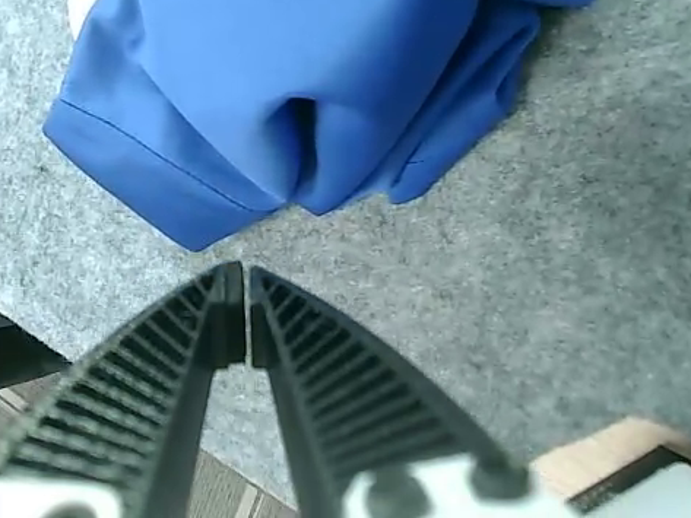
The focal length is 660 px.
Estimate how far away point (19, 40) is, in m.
0.34
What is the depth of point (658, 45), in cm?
21.0
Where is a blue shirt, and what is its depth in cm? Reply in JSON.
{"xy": [314, 9], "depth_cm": 15.0}
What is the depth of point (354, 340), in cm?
10.6
